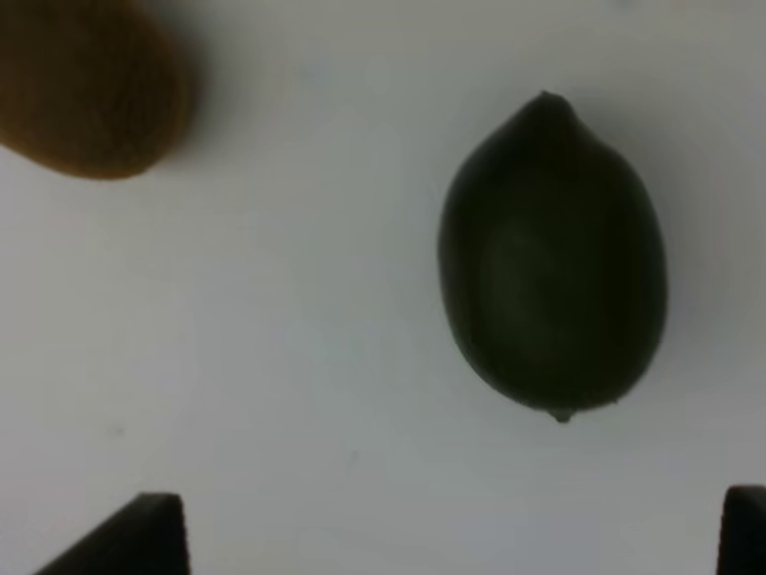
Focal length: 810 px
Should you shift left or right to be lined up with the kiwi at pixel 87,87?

Left.

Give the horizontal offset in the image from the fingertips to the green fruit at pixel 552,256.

Right by 3.0 cm.

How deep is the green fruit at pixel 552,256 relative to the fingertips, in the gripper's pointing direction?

About 8.9 cm.

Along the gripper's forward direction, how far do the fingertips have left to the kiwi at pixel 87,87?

About 12.8 cm.

